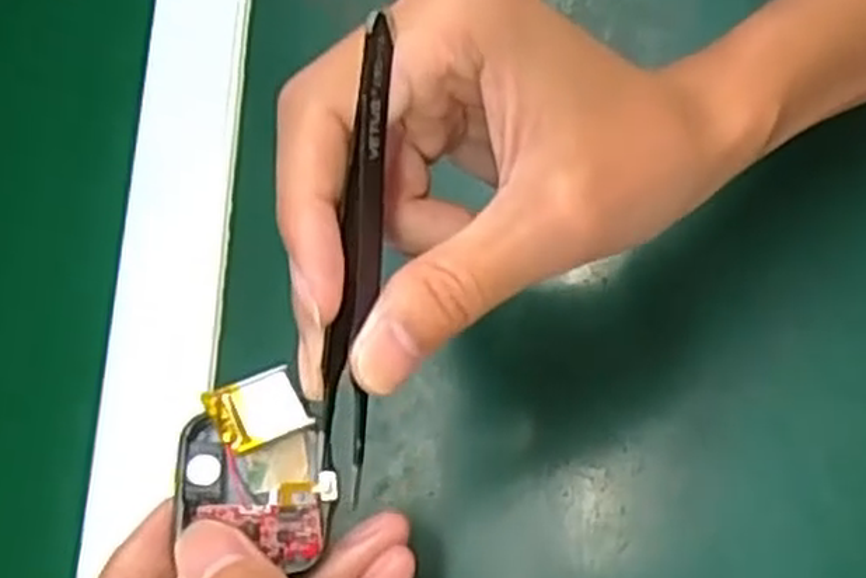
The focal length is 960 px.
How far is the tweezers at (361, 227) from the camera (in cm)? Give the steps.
Opposite edges: (376, 12), (330, 466)
True span across the line of sight ≈ 10.8 cm
Apparent span = √((376 - 330)² + (466 - 12)²) = 456 px
Depth = focal length × true span / apparent span = 960 × 10.8 / 456 = 22.7 cm
